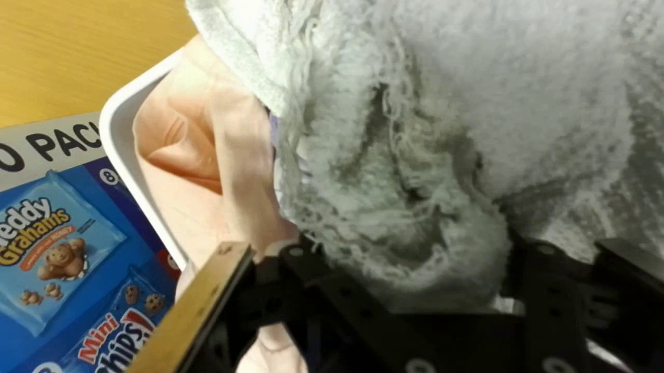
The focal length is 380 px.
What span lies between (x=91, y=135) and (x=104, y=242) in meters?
0.092

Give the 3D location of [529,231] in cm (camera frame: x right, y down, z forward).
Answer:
(7.2, 1.6, 13.9)

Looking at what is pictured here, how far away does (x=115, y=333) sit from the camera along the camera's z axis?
8.92 inches

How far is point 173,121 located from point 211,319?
0.129 metres

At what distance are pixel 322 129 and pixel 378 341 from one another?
0.238 ft

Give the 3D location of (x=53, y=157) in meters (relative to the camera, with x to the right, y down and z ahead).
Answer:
(-0.184, -0.019, 0.252)

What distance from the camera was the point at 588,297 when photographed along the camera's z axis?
0.093 meters

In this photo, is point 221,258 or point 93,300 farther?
point 93,300

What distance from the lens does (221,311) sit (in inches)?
3.76

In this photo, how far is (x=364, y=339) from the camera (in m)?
0.076

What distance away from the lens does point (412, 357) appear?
0.071 metres

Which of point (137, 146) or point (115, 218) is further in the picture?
point (115, 218)

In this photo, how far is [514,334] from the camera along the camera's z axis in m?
0.088

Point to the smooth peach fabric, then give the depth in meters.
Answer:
(241, 155), 0.174 meters

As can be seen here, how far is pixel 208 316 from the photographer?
9.1 cm

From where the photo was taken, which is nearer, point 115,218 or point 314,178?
point 314,178

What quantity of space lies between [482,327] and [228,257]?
7.3 cm

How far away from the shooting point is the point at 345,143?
125mm
